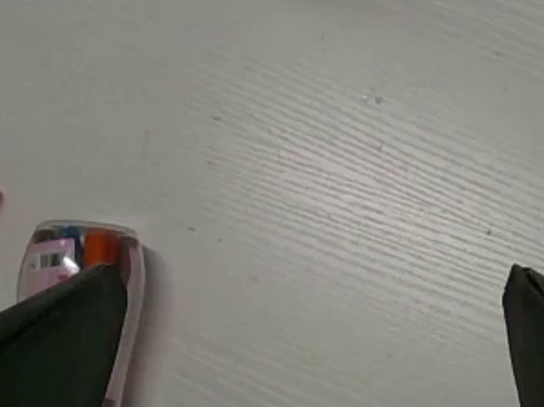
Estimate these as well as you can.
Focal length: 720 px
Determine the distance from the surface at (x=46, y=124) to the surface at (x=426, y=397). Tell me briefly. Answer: approx 22 cm
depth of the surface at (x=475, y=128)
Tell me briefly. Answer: Estimated at 31 cm.
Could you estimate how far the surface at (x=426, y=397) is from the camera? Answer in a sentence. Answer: The camera is 29 cm from the surface at (x=426, y=397).
